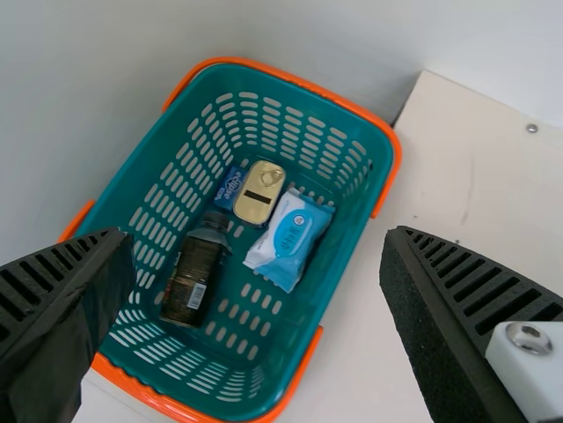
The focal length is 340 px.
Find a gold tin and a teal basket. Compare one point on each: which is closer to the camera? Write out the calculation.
Gold tin: pixel (260, 193), depth ≈ 53.1 cm
Teal basket: pixel (340, 251), depth ≈ 35.5 cm
Compare the depths: 35.5 < 53.1
Closer to the camera: teal basket
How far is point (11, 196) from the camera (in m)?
0.425
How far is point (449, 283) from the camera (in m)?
0.087
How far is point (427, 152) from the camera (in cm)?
45.9
